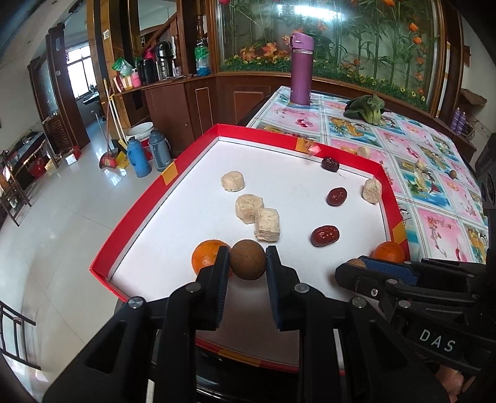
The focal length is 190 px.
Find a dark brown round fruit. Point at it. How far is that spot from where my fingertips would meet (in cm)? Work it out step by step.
Where the fingertips would meet: pixel (245, 254), depth ≈ 13.1 cm
Dark brown round fruit: pixel (247, 255), depth ≈ 10.7 cm
Forward = object depth − fingertip depth = 10.7 − 13.1 = -2.4 cm
Right of the fingertips ≈ 0.1 cm
Down from the fingertips ≈ -0.6 cm
Straight-line distance = √(forward² + right² + down²) = √((-2.4)² + 0.1² + (-0.6)²) = 2.5 cm
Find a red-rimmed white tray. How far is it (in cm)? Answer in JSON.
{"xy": [185, 209], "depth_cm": 19.3}
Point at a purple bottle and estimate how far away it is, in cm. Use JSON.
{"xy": [302, 74], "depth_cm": 42.4}
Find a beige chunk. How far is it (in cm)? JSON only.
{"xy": [248, 203], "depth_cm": 17.4}
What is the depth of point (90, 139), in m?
2.413
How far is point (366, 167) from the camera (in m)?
0.236
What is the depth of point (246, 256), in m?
0.106
